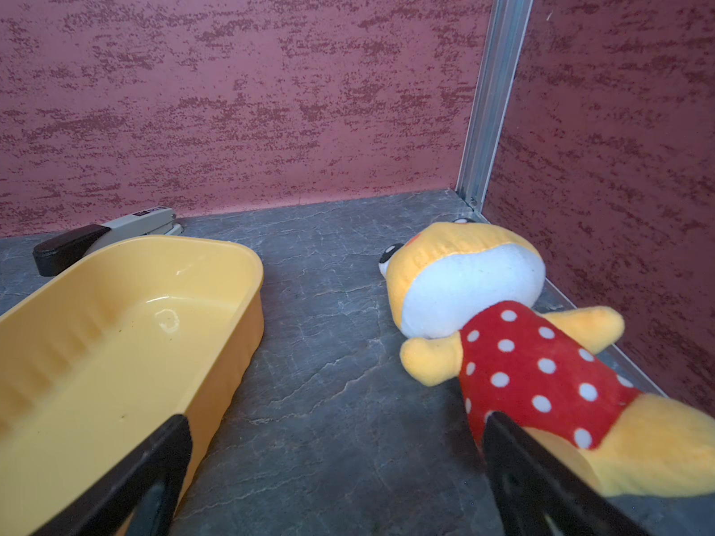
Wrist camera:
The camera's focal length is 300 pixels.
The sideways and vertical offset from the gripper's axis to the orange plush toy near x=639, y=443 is 5.0 in to the right and 1.2 in down.
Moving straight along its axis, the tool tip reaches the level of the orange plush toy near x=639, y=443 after 0.7 in.
